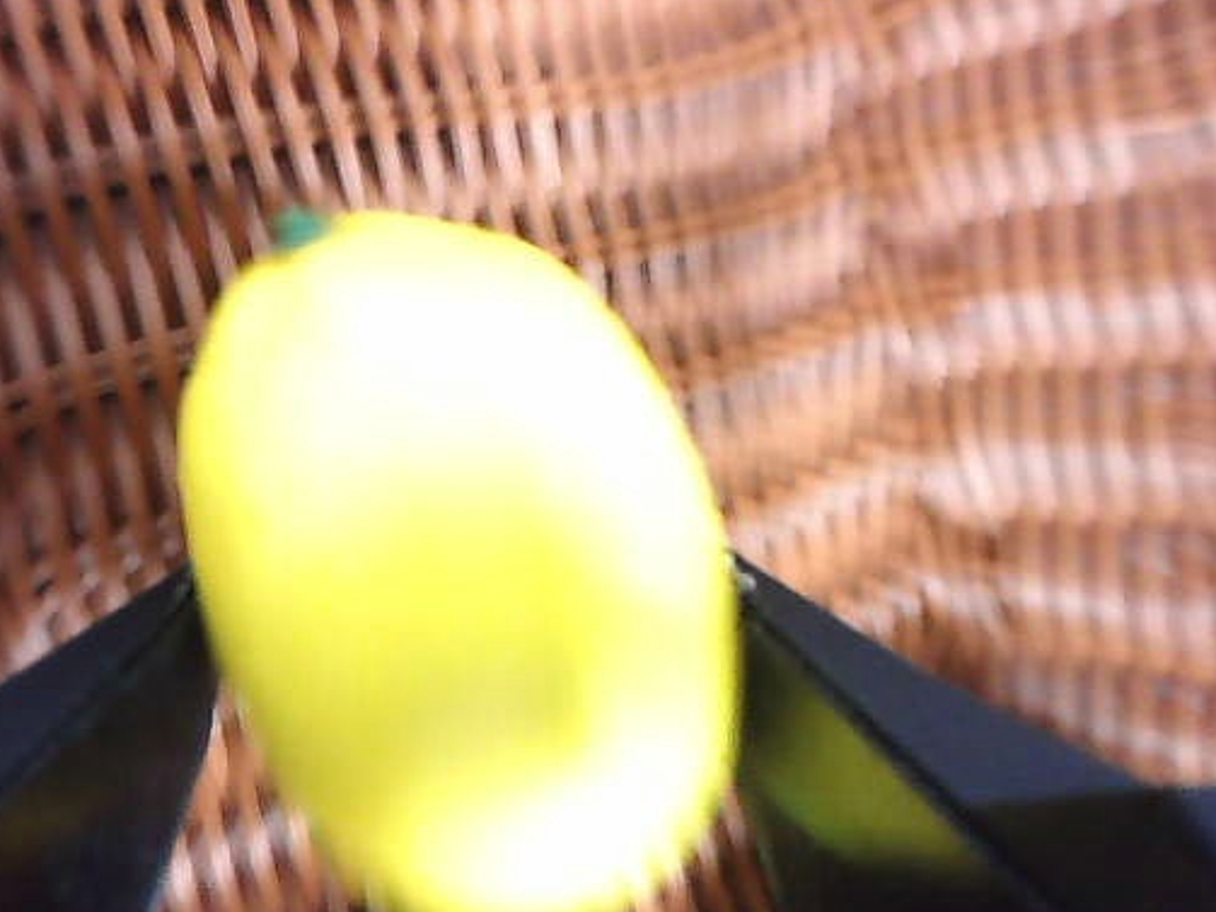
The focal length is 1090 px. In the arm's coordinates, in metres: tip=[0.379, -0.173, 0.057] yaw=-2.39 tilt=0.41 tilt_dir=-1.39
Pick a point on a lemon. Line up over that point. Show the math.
Lemon: pixel (460, 557)
Going straight down, the gripper lands at: (474, 626)
Error right in the picture ≈ -0.008 m
Error up in the picture ≈ 0.014 m
Picture right, in the arm's axes = (cos(yaw), sin(yaw)) = (cos(-2.39), sin(-2.39)) = (-0.731, -0.683)
Picture up, in the arm's axes = (-sin(yaw), cos(yaw)) = (0.683, -0.731)
Move = error right × picture right + error up × picture up = -0.008 × (-0.731, -0.683) + 0.014 × (0.683, -0.731) = (0.015, -0.005) m
New position = tip + move = (0.379, -0.173) + (0.015, -0.005) = (0.394, -0.178) m
Distance to move = √(0.015² + (-0.005)²) = 0.016 m
Lined up to begin with (within 0.02 m)? 0.016 < 0.02, so yes
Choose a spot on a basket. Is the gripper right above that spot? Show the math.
Basket: pixel (886, 143)
Going straight down, the gripper lands at: (474, 626)
Error right in the picture ≈ 0.069 m
Error up in the picture ≈ 0.061 m
Picture right, in the arm's axes = (cos(yaw), sin(yaw)) = (cos(-2.39), sin(-2.39)) = (-0.731, -0.683)
Picture up, in the arm's axes = (-sin(yaw), cos(yaw)) = (0.683, -0.731)
Move = error right × picture right + error up × picture up = 0.069 × (-0.731, -0.683) + 0.061 × (0.683, -0.731) = (-0.009, -0.092) m
New position = tip + move = (0.379, -0.173) + (-0.009, -0.092) = (0.370, -0.265) m
Distance to move = √((-0.009)² + (-0.092)²) = 0.092 m
Lined up (within 0.02 m)? 0.092 ≥ 0.02, so no
